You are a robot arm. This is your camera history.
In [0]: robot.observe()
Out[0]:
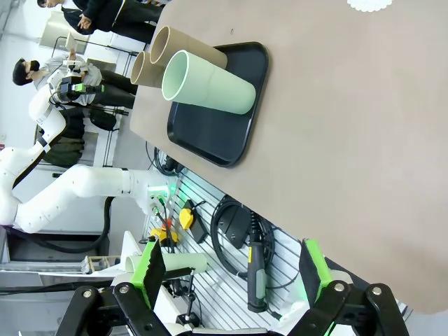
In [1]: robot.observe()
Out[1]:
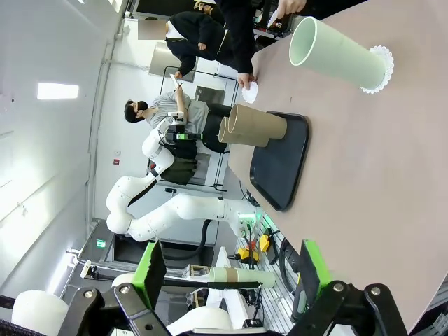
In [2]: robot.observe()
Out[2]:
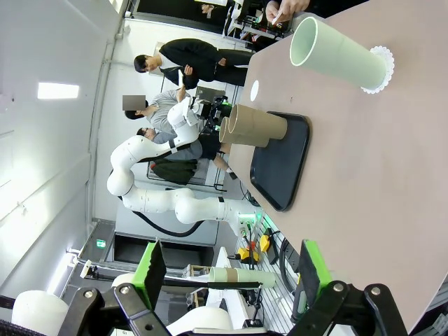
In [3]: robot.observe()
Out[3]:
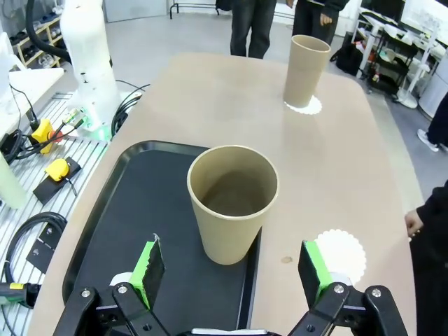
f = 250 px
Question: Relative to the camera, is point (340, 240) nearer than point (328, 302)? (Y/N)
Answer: N.

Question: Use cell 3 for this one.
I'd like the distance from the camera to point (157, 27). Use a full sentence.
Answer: The distance between the camera and point (157, 27) comes out to 308.8 centimeters.

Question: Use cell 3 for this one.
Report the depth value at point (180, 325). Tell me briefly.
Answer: The picture puts point (180, 325) at a depth of 28.2 centimeters.

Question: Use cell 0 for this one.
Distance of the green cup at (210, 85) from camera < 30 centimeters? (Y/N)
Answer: N.

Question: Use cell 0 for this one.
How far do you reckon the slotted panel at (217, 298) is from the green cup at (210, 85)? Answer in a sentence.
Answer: Going straight from the slotted panel at (217, 298) to the green cup at (210, 85) covers 62.8 centimeters.

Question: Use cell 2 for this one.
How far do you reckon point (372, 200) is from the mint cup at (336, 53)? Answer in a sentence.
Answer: A straight line from point (372, 200) to the mint cup at (336, 53) would be 24.2 centimeters long.

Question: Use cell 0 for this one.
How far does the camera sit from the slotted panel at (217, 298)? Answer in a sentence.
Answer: The slotted panel at (217, 298) lies at roughly 73.4 centimeters from the camera.

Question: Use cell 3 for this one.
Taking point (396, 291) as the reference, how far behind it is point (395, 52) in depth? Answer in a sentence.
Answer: The additional distance from the camera to point (395, 52), beyond point (396, 291), is 166.3 centimeters.

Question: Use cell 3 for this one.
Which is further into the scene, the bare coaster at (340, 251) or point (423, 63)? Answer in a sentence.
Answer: Ranking the bare coaster at (340, 251) and point (423, 63) by depth, the farther comes out as point (423, 63).

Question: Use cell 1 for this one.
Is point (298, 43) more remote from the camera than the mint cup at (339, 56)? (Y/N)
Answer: Y.

